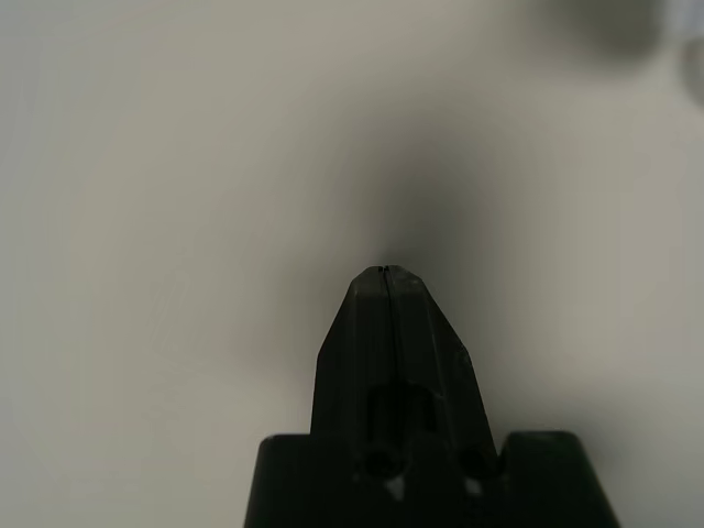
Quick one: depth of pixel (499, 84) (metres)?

About 0.131 metres.

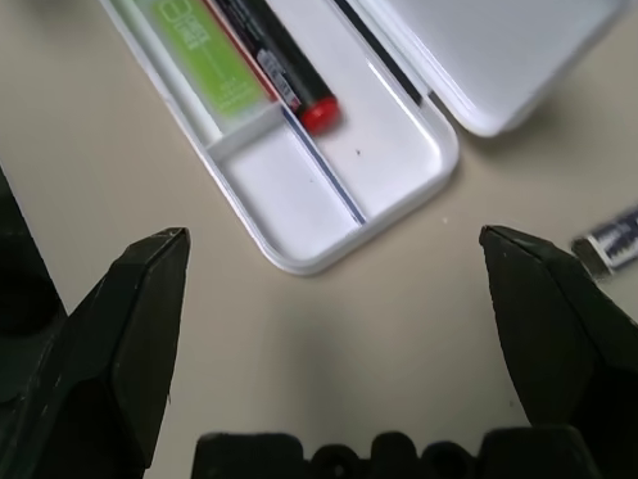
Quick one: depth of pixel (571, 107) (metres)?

About 0.208 metres.

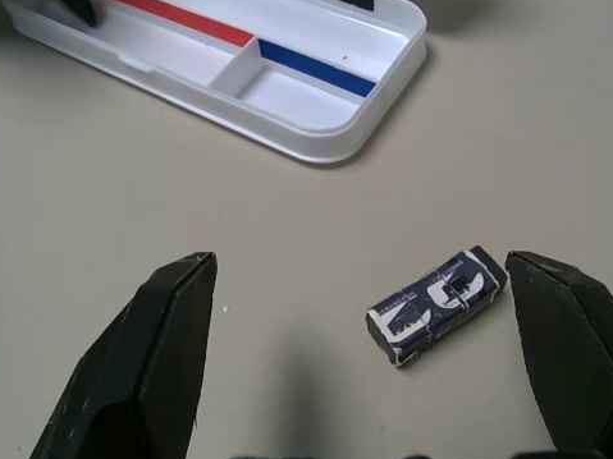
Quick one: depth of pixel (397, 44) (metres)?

About 0.223 metres.

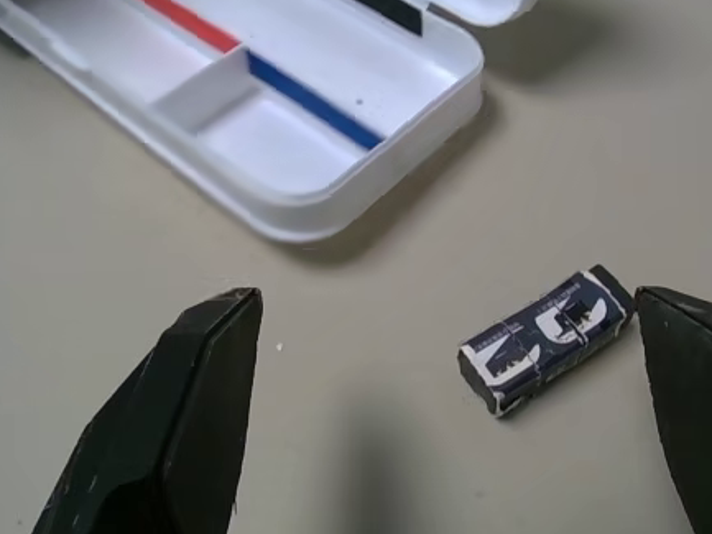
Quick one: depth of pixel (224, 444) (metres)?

About 0.100 metres.

